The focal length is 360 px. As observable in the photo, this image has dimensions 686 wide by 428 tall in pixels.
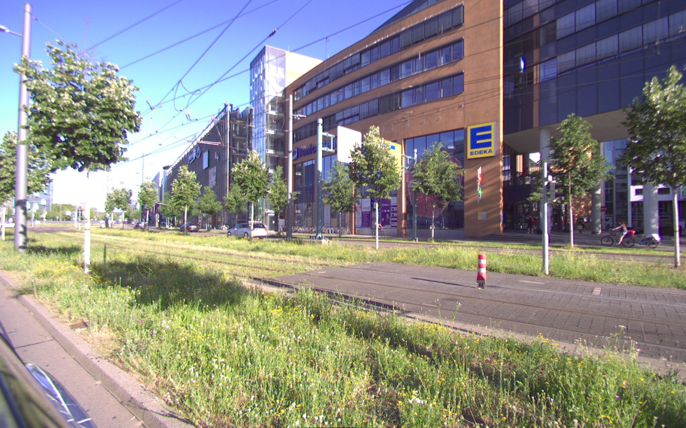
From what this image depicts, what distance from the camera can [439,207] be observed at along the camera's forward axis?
95.8 feet

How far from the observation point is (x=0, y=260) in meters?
12.1

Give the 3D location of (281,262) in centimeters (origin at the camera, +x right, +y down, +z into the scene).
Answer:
(-229, 196, 1445)

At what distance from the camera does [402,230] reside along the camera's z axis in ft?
126

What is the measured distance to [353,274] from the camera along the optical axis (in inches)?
443

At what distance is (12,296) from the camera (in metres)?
6.93

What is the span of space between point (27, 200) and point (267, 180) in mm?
13526

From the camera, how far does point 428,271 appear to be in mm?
11846

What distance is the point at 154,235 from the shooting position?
35079 mm

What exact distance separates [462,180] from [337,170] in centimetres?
1202

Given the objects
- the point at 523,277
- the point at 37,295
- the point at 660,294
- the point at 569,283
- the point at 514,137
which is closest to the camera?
the point at 37,295

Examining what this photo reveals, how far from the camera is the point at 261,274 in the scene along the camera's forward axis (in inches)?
441

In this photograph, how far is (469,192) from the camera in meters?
33.3

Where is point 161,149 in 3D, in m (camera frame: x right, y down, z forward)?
(-12.65, -4.43, 25.60)

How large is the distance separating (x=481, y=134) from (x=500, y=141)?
1.74 meters

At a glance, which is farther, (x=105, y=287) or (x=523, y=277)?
(x=523, y=277)

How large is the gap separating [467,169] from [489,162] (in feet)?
6.89

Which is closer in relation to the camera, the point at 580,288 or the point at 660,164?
the point at 580,288

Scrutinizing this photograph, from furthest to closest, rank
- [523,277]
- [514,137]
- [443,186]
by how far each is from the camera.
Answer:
[514,137] > [443,186] > [523,277]

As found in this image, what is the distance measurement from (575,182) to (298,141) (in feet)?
128

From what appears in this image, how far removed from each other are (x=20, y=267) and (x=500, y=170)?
32177 mm

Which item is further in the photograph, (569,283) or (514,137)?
(514,137)

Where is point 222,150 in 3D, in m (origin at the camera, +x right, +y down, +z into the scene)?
(-22.86, -11.99, 70.65)
